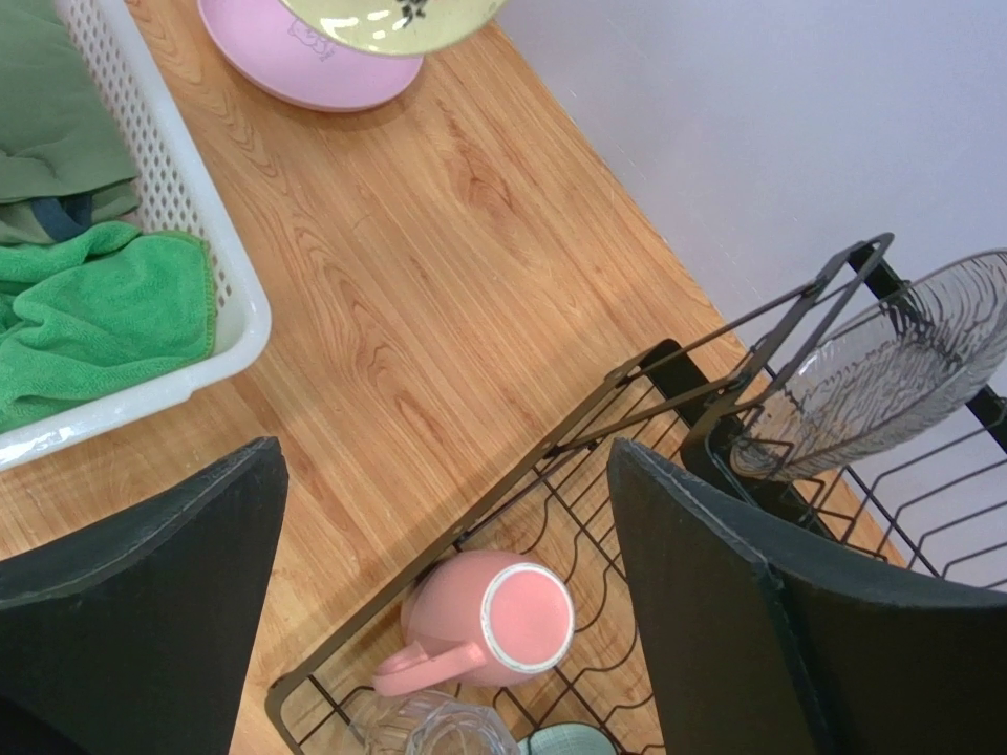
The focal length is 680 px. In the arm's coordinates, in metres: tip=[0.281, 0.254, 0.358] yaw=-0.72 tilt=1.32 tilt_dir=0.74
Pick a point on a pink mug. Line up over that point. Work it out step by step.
Pink mug: at (489, 615)
Spot straight below the gripper: (249, 595)
Error right in the image ~ 0.110 m
Error up in the image ~ -0.018 m
Image right, in the arm's axes = (cos(yaw), sin(yaw)) = (cos(-0.72), sin(-0.72)) = (0.752, -0.659)
Image up, in the arm's axes = (-sin(yaw), cos(yaw)) = (0.659, 0.752)
Move = error right * image right + error up * image up = 0.110 * (0.752, -0.659) + (-0.018) * (0.659, 0.752) = (0.071, -0.086) m
New position = tip + move = (0.281, 0.254) + (0.071, -0.086) = (0.352, 0.168) m
Length of the move = sqrt(0.071**2 + (-0.086)**2) = 0.112 m
Lined up already (within 0.02 m)? 0.112 >= 0.02, so no
